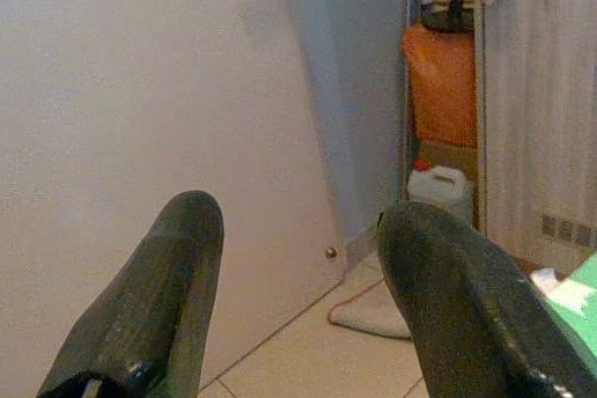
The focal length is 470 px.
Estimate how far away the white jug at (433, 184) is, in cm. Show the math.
Actual span ≈ 17.2 cm
Edges: (411, 175), (473, 201)
Span in pixels = √((473 − 411)² + (201 − 175)²) = 67 px
Distance = focal length × actual span / span in pixels = 470 × 17.2 / 67 = 120.7 cm
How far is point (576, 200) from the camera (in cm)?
96.4
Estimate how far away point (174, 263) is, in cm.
7.0
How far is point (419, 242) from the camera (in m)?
0.084
